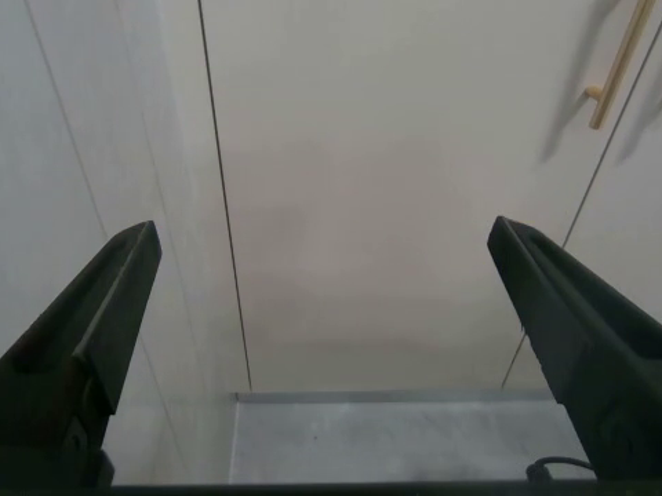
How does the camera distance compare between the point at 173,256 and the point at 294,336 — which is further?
the point at 294,336

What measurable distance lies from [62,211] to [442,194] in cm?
38.5

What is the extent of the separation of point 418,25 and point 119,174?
0.902ft

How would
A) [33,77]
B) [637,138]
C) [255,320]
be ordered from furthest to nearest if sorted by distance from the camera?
1. [255,320]
2. [637,138]
3. [33,77]

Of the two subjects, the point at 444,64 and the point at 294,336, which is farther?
the point at 294,336

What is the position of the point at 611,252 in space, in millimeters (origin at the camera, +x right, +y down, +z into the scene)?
(341, 6, 572)

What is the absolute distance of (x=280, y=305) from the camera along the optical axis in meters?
0.58

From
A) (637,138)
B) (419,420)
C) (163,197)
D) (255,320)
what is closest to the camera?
(163,197)

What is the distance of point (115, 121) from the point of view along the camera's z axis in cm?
26.3

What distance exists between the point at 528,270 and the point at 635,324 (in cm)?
2.6

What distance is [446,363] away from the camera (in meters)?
0.69

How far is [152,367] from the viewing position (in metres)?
0.34

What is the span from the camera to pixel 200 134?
0.42 meters

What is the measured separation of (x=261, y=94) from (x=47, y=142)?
24.3 centimetres

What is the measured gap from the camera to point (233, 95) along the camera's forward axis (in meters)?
0.40

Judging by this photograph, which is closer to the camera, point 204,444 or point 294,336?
point 204,444

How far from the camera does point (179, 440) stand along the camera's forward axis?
41.1 centimetres

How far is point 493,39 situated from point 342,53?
0.426ft

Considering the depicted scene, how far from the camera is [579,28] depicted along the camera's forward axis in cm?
40.2

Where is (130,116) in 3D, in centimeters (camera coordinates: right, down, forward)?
(-13.1, -8.7, 28.5)

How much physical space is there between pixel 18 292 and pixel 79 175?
0.240 feet

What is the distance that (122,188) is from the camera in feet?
0.89

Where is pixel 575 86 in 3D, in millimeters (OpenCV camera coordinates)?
(227, -151, 436)
